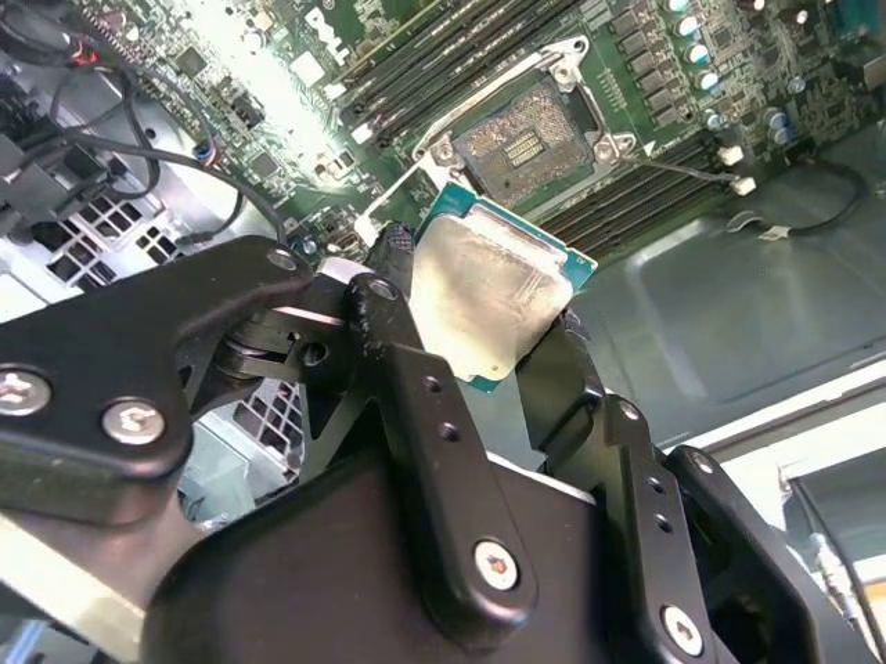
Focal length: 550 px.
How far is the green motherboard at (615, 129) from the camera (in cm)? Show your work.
Real size: about 33.6 cm
Opposite edges: (215, 129), (856, 129)
Size in pixels = 856 - 215 = 641 px
Depth = focal length * real size / size in pixels = 550 * 33.6 / 641 = 28.8 cm
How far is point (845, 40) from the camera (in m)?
0.259
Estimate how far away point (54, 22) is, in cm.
25.8
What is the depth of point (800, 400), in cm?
19.6
